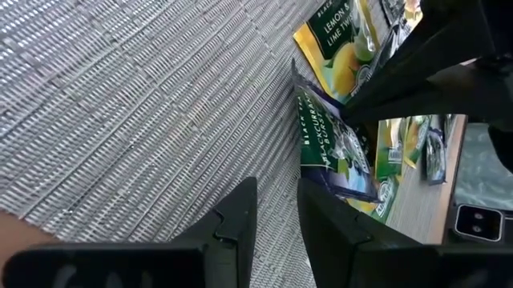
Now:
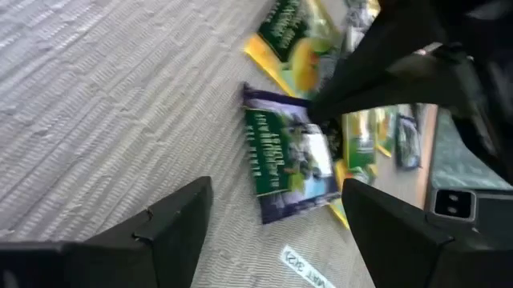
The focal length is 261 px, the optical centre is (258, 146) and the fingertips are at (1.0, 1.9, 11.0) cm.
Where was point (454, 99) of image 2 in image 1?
[500, 112]
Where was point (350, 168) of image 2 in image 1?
[378, 176]
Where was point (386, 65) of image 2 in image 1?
[429, 72]
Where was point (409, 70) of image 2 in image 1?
[452, 80]
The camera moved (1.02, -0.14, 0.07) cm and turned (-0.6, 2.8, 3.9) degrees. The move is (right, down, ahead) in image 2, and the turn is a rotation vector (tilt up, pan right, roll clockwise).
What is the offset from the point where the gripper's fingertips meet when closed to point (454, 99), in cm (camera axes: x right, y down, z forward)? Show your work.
In image 1: (500, 112)
Lens distortion: small
Without the rotation = (500, 112) rotated by (0.6, -2.8, -3.9) degrees = (475, 95)
Parallax in x = 475 − 454 = 21 px
Pixels from centre = 475 − 258 = 217 px
Depth = (focal length × move right − pixels from centre × move ahead) / parallax = (261 × 1.02 − 217 × 0.07) / 21 = (266.22 − 15.19) / 21 = 251.03 / 21 = 12.0 cm
Right of the camera = (x − centre x) × depth / focal length = (454 − 258) × 12.0 / 261 = 9.0 cm
Down from the camera = (y − centre y) × depth / focal length = (99 − 146) × 12.0 / 261 = -2.2 cm
Offset = (right, down, depth) − fingertips = (9.0, -2.2, 12.0) − (1.0, 1.9, 11.0) = (8.0, -4.1, 1.0) cm
If I closed now, would that point be between the fingertips? no
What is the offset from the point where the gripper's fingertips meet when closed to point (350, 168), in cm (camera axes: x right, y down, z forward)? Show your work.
In image 1: (378, 176)
Lens distortion: small
Without the rotation = (378, 176) rotated by (0.6, -2.8, -3.9) degrees = (364, 165)
Parallax in x = 364 − 350 = 14 px
Pixels from centre = 364 − 258 = 106 px
Depth = (focal length × move right − pixels from centre × move ahead) / parallax = (261 × 1.02 − 106 × 0.07) / 14 = (266.22 − 7.42) / 14 = 258.8 / 14 = 18.5 cm
Right of the camera = (x − centre x) × depth / focal length = (350 − 258) × 18.5 / 261 = 6.5 cm
Down from the camera = (y − centre y) × depth / focal length = (168 − 146) × 18.5 / 261 = 1.6 cm
Offset = (right, down, depth) − fingertips = (6.5, 1.6, 18.5) − (1.0, 1.9, 11.0) = (5.5, -0.3, 7.5) cm
If I closed now, would that point be between the fingertips? no
